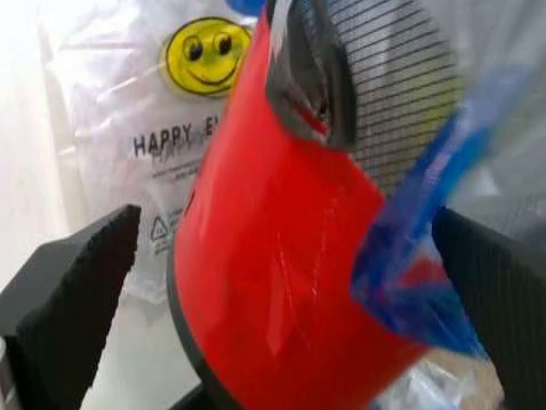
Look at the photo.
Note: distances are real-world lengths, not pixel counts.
- est. distance the point at [458, 281] to the point at [119, 157]: 30.1 centimetres
- dist the point at [99, 13] to the point at [102, 395]: 30.5 centimetres
- range offset the point at [102, 395] behind the point at [119, 157]: 7.2 centimetres
- est. distance the point at [97, 338] to the point at [545, 270]: 11.3 centimetres
- sensor-to-point at [97, 338] distance: 9.9 centimetres
